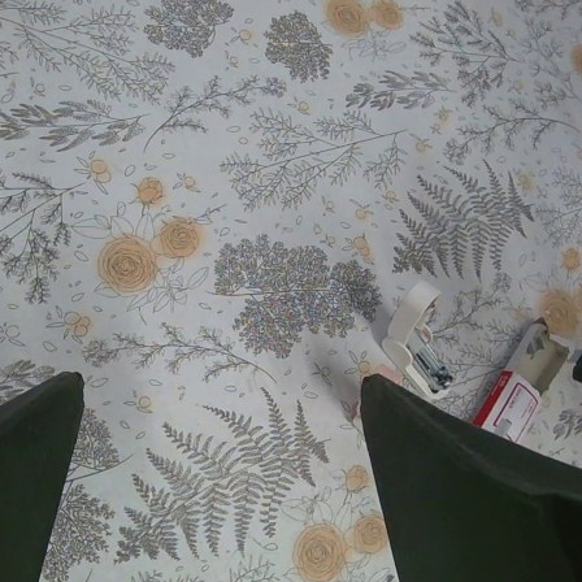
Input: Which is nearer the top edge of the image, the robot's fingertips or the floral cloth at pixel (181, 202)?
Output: The floral cloth at pixel (181, 202).
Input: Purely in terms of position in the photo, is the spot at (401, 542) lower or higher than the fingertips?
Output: Lower.
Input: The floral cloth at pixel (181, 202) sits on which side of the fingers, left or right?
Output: Left.
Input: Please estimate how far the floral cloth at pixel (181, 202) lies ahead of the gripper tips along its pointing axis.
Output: 21.3 cm.
